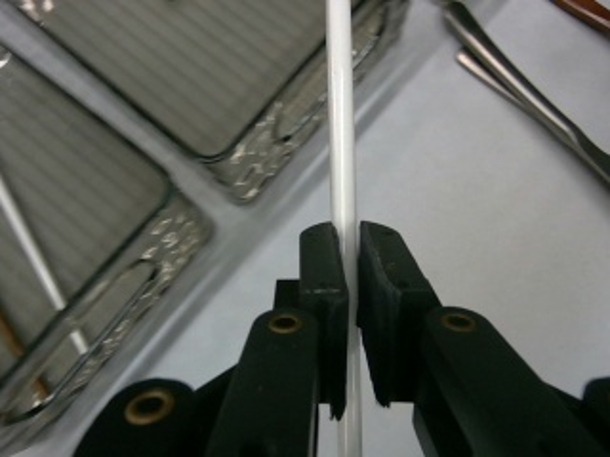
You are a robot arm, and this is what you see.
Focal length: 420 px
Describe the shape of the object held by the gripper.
Long, thin and straight
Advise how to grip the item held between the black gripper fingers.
Gently, without bending it
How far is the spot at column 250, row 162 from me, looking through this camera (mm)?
187
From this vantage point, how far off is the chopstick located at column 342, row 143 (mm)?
94
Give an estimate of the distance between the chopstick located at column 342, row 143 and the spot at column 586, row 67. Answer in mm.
234
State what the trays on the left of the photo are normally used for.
They are normally used for holding and sorting small items.
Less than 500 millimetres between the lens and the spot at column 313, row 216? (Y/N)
Y
